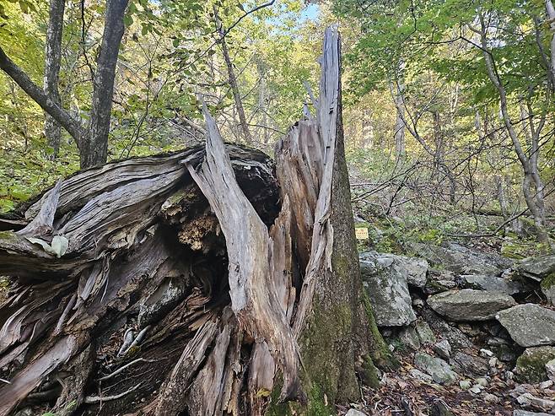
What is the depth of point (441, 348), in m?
3.243
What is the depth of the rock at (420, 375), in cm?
280.4
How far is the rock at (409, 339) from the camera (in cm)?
331.6
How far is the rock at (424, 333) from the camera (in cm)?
345.5
